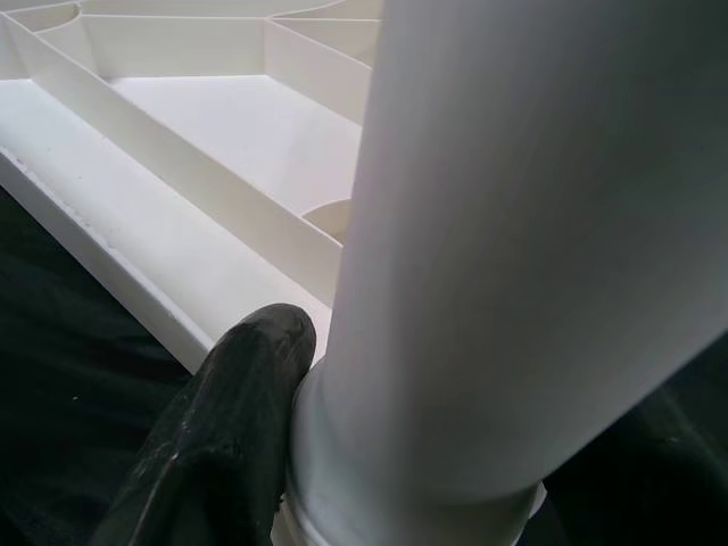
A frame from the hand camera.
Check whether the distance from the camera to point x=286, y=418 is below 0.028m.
No.
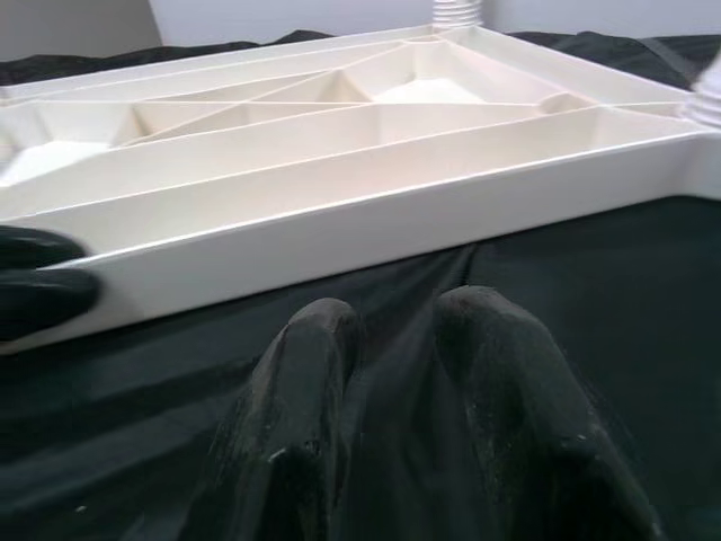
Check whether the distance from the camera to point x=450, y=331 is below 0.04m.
No.
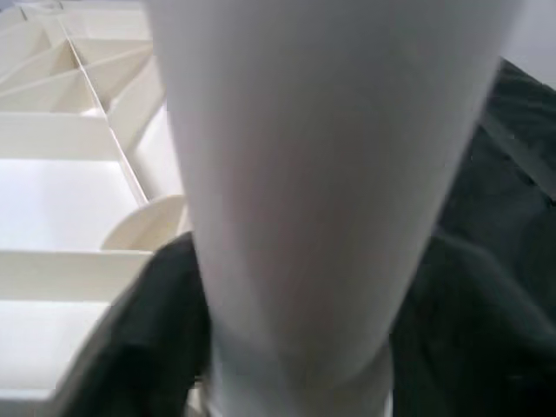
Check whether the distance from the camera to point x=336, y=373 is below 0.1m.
Yes.
